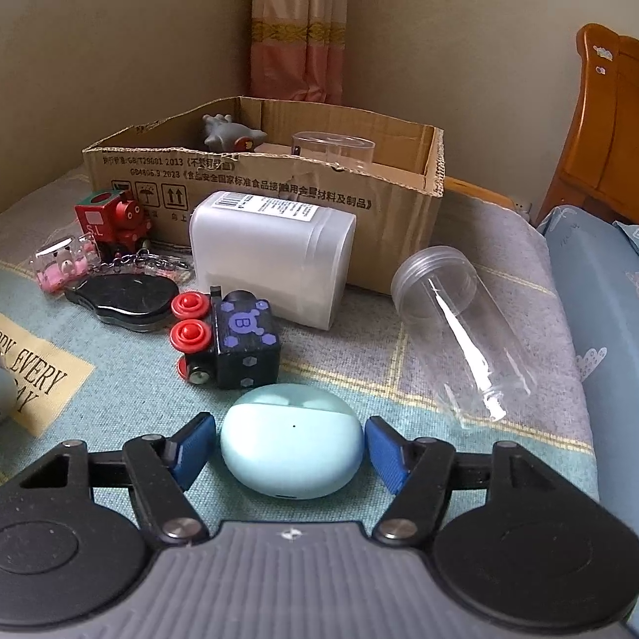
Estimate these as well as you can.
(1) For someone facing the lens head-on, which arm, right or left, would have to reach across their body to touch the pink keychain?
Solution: left
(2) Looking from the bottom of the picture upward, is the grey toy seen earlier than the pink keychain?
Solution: no
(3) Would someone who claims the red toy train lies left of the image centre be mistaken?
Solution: no
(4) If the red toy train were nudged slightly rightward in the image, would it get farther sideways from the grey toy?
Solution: no
